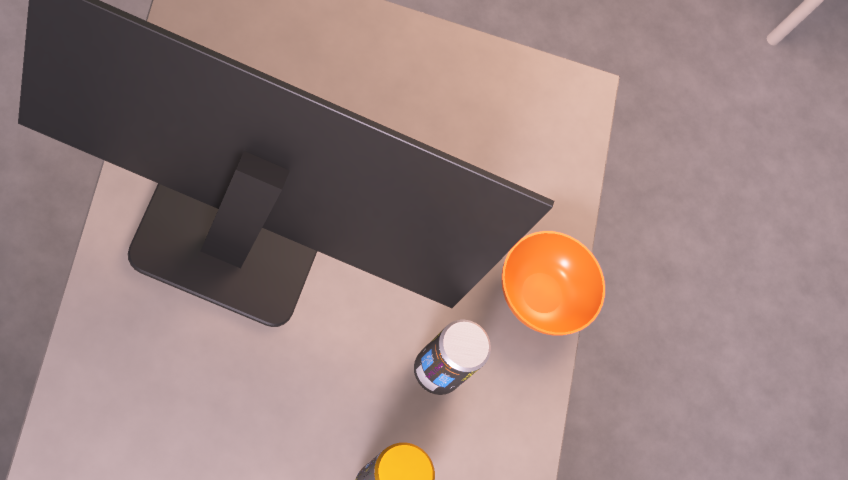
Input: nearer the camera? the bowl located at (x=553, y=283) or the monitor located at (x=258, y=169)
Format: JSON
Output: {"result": "monitor"}
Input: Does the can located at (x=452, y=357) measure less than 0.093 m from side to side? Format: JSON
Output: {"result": true}
